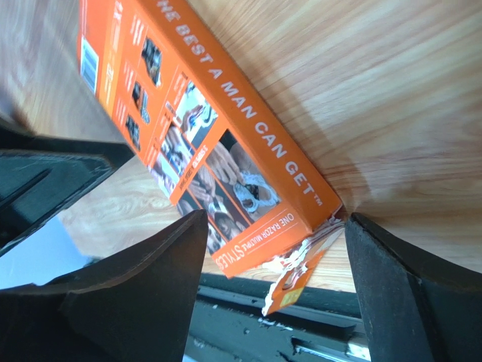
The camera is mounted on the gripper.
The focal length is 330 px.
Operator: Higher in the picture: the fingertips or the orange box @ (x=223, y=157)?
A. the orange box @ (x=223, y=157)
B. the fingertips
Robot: A.
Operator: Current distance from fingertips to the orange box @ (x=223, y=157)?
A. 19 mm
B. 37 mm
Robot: B.
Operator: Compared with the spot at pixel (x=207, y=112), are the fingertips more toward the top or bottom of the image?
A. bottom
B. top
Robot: A.
